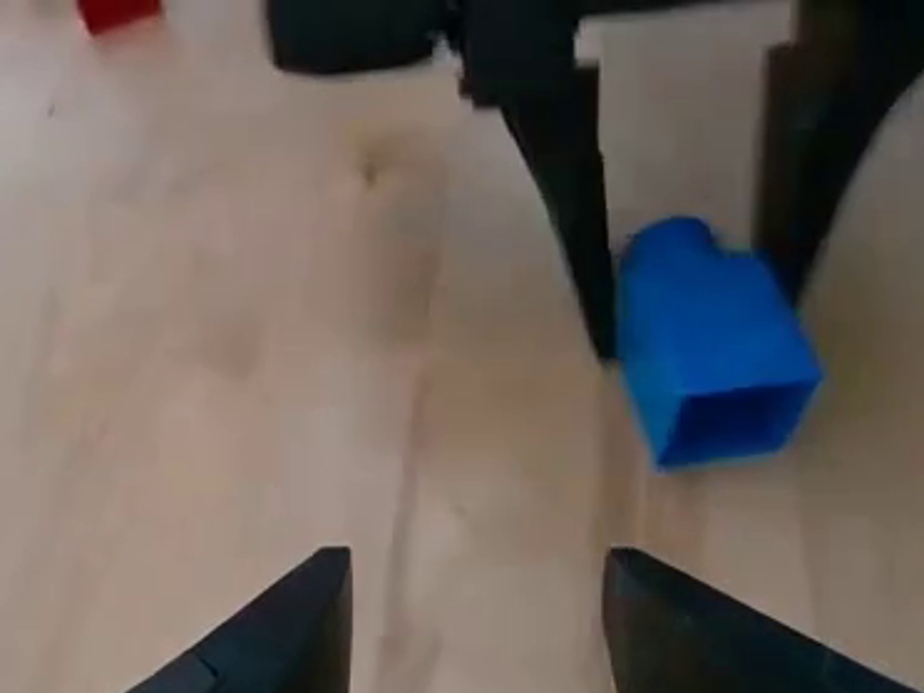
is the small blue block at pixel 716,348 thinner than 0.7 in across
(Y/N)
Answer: N
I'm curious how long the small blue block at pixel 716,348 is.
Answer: 2.5 in
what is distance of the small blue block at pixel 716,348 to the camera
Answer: 6.9 in
